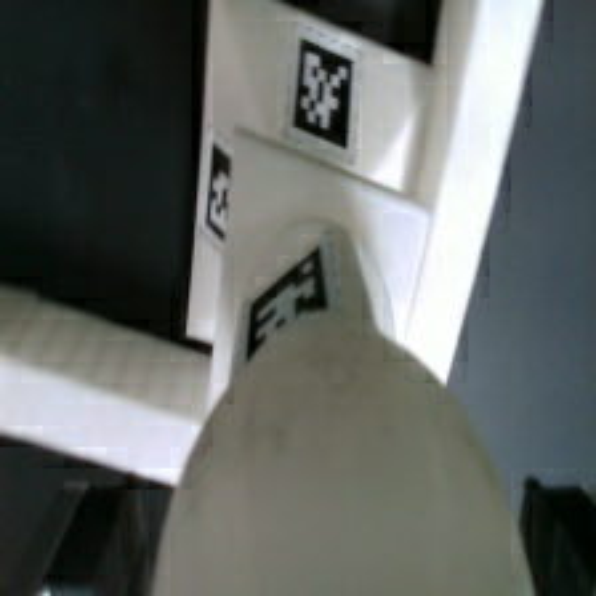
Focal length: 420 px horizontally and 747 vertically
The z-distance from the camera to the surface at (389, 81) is 6.2 in.
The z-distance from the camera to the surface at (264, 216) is 4.5 in.
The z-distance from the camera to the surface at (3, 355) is 6.2 in.
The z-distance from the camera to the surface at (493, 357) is 8.1 in.
